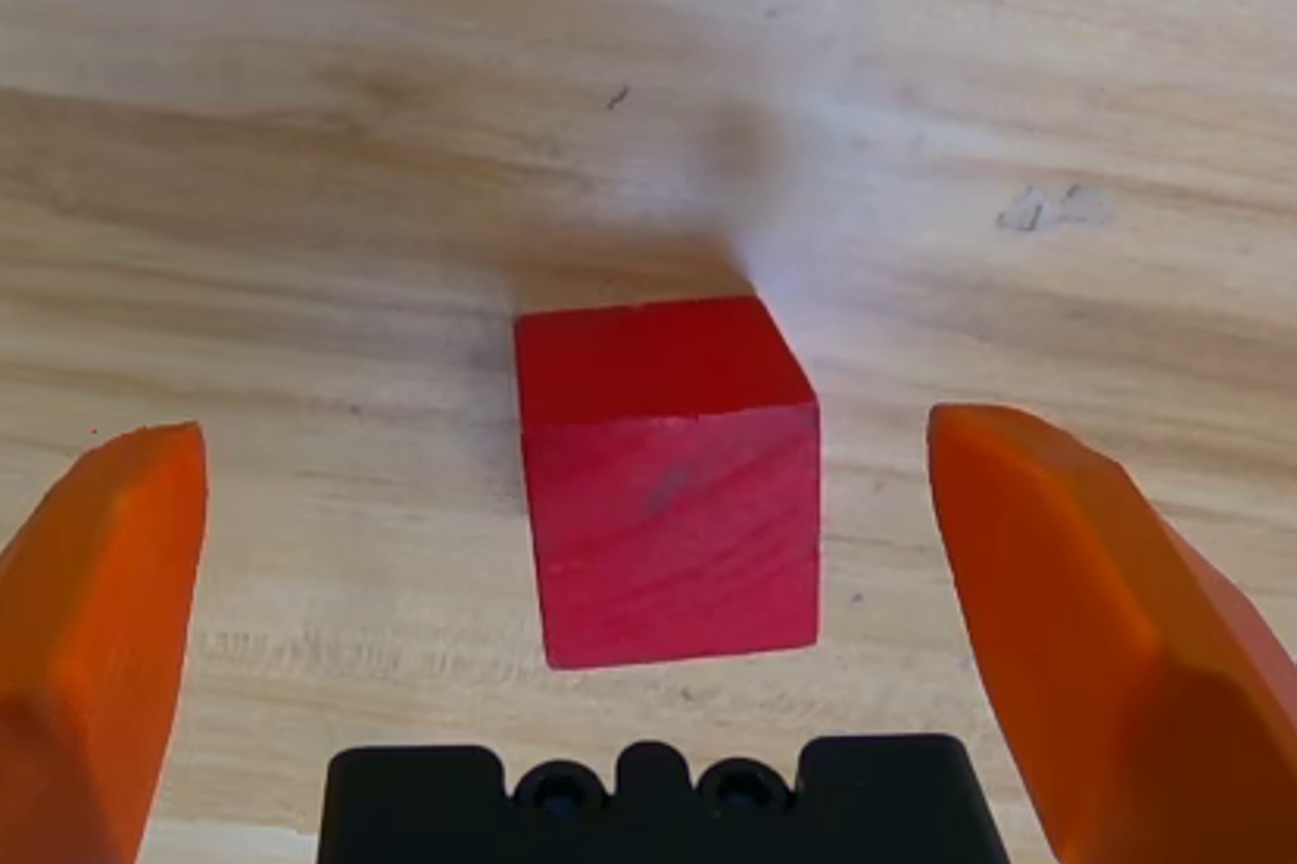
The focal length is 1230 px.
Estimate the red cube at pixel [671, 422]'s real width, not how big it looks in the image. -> ~3.8 cm
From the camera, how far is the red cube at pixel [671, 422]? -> ~16.0 cm
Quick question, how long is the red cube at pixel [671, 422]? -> ~5.5 cm
